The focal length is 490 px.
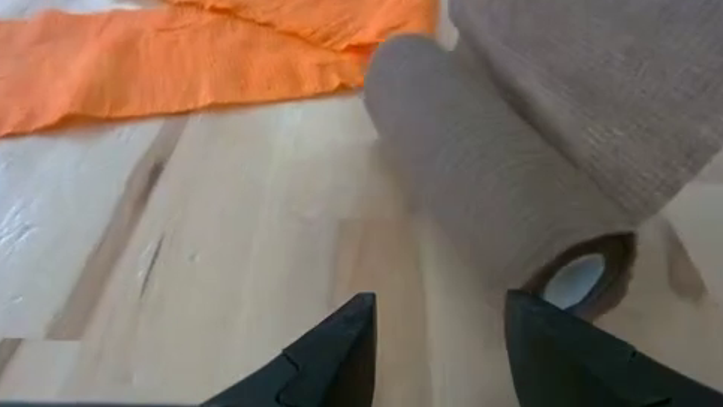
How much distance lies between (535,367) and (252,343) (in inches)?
3.03

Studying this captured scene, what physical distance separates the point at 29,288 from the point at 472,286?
0.422ft

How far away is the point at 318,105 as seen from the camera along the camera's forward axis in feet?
0.689

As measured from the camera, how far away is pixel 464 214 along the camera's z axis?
4.99 inches

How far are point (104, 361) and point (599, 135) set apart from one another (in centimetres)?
14.0

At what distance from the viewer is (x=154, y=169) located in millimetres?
179

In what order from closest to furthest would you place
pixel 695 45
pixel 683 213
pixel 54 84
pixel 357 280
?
pixel 695 45, pixel 357 280, pixel 683 213, pixel 54 84

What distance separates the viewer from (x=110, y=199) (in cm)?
16.8

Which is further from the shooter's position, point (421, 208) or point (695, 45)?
point (421, 208)

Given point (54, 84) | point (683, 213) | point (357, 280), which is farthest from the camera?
point (54, 84)

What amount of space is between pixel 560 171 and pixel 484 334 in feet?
0.162

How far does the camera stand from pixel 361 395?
83mm

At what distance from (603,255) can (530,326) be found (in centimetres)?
3.9

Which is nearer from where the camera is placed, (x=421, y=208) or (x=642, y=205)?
(x=642, y=205)

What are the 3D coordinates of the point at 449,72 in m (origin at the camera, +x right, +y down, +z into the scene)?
(0.027, -0.040, 0.150)

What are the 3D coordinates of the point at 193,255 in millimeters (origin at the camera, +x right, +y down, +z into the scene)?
(-51, 16, 152)

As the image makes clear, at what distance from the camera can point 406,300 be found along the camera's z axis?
5.53 inches

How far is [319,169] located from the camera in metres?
0.181

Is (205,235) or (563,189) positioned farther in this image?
(205,235)

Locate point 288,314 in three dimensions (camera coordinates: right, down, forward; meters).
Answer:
(-0.021, 0.032, 0.137)

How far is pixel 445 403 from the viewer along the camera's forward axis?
119 millimetres

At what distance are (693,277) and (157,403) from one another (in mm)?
160

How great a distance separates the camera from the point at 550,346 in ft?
0.253
